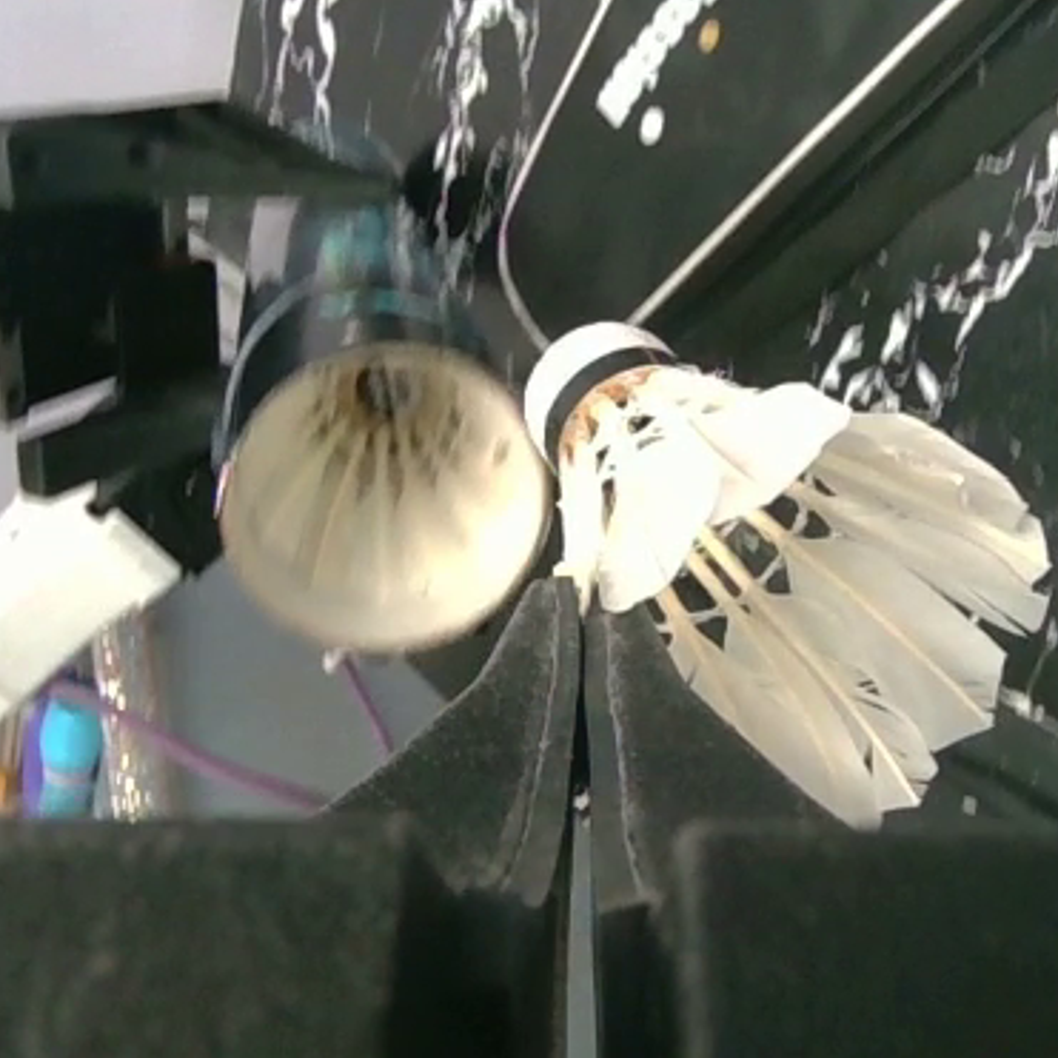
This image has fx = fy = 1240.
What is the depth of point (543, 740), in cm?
9.3
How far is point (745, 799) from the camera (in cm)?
8.2
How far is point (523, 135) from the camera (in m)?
0.537
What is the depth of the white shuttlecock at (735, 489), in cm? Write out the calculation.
Actual size ≈ 8.2 cm
Endpoints: (561, 339), (991, 709)
Apparent size = sqrt((991 - 561)^2 + (709 - 339)^2) = 567 px
Distance from the camera = focal length * actual size / apparent size = 1240 * 8.2 / 567 = 17.9 cm
